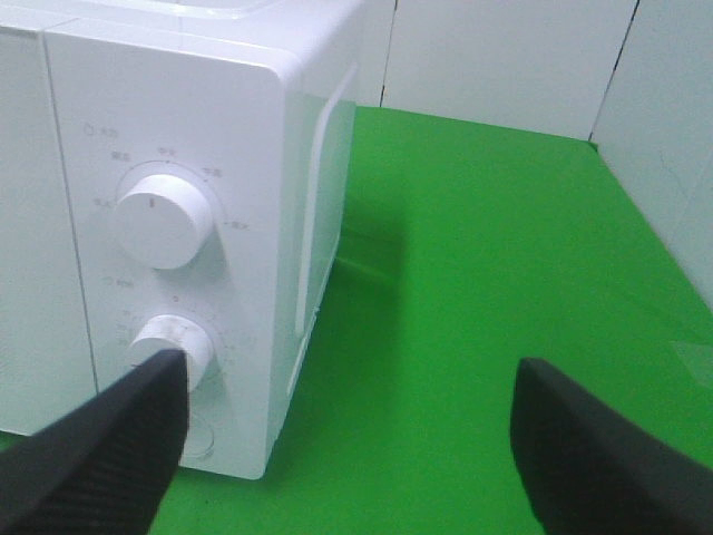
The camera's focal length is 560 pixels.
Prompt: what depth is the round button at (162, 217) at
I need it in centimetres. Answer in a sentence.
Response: From where the picture was taken, the round button at (162, 217) is about 22.5cm away.

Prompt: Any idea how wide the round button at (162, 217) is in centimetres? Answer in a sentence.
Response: The round button at (162, 217) has a width of 3.9cm.

